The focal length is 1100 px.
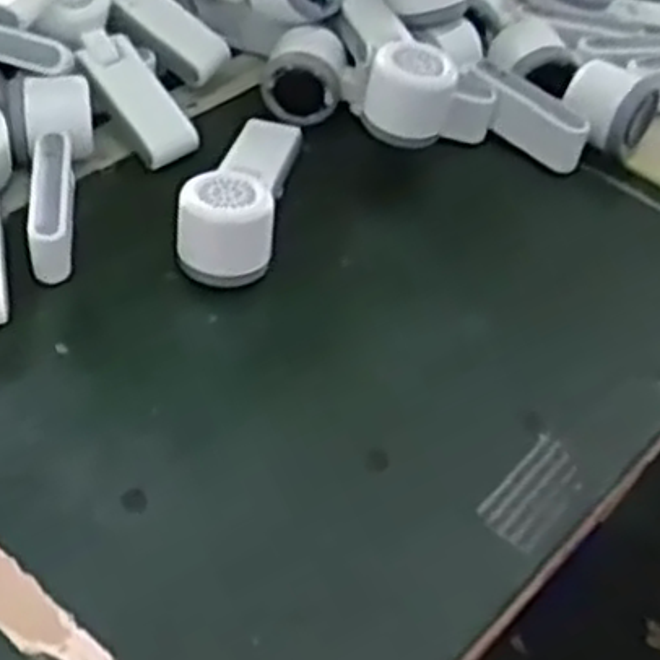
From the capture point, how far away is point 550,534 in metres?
0.58

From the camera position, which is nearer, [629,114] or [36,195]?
[36,195]

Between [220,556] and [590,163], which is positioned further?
[590,163]

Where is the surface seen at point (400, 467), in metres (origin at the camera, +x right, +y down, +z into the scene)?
(0.038, 0.075, 0.608)

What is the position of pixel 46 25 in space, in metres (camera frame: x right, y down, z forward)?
(-0.199, -0.213, 0.758)

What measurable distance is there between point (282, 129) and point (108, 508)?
33.2 centimetres

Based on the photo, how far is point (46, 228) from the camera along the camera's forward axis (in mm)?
651

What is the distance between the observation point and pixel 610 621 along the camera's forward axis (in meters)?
1.40

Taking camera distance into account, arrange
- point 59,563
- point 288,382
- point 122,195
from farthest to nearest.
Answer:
point 122,195
point 288,382
point 59,563

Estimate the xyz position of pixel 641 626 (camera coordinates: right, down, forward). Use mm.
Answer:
(385, 368, 1407)

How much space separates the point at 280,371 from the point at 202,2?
1.214 ft

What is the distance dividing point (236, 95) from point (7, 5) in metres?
0.18

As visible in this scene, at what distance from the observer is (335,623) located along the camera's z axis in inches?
20.92

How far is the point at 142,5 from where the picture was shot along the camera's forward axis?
0.81 metres

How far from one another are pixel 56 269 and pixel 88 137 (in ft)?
0.39

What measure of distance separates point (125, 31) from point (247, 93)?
0.10 m

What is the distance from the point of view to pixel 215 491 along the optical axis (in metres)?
0.58

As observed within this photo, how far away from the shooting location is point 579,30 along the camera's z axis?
2.923 ft

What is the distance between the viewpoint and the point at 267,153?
2.471 feet

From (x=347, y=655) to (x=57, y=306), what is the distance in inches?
11.14

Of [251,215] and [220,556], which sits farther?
[251,215]

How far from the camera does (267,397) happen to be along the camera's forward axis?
62.5cm

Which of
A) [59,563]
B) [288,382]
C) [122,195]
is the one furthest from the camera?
[122,195]
